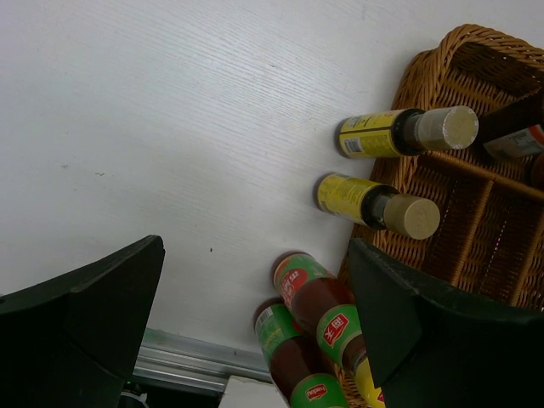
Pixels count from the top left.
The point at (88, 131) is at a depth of 0.303 meters.
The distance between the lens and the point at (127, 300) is 0.114 meters.
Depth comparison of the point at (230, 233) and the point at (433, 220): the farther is the point at (230, 233).
